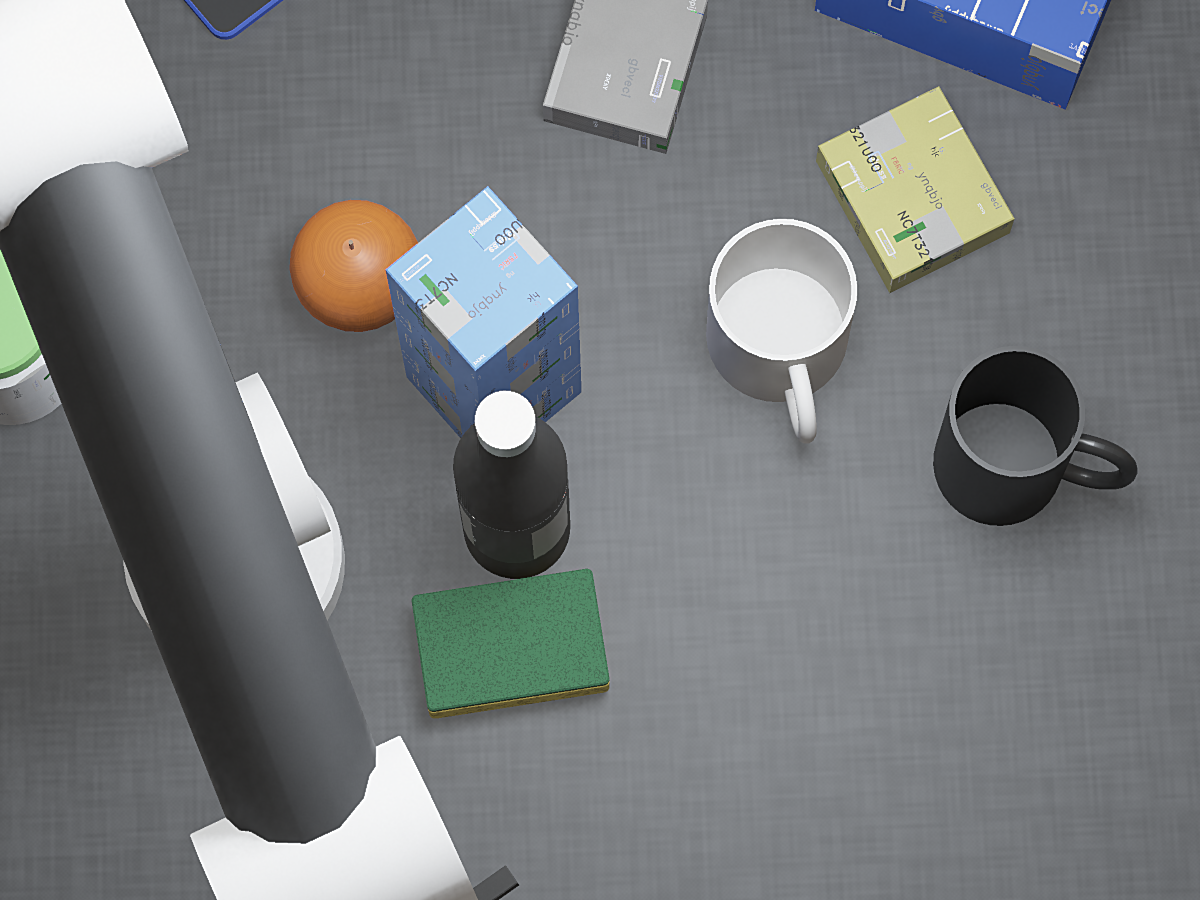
| real distance the box located at (914,189) to the bottle located at (512,488) | 0.3m. |
| real distance the point at (684,899) to the mug located at (781,314) | 0.3m. |
| real distance the point at (364,94) to the point at (443,586) | 0.3m. |
